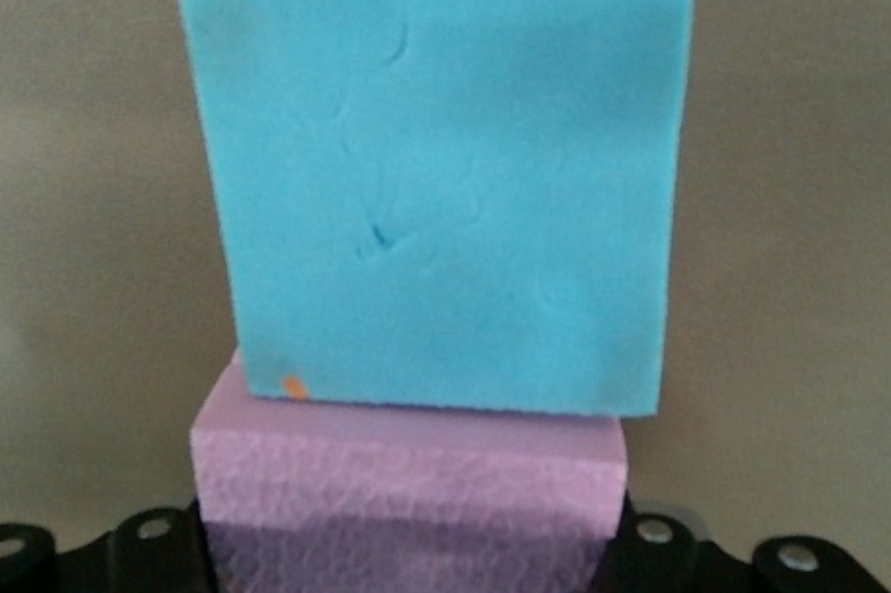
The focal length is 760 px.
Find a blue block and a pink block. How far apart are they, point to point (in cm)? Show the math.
Blue block: at (437, 181), depth ~ 8.5 cm
Pink block: at (408, 527), depth ~ 10.0 cm
Difference across the image ~ 4.6 cm
Depth difference = 10.0 - 8.5 = 1.5 cm
Total distance = sqrt(difference across the image**2 + depth difference**2) = sqrt(4.6**2 + 1.5**2) = 4.8 cm
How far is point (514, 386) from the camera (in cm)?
9.5
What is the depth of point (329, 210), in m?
0.087
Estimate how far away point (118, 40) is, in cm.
14.9
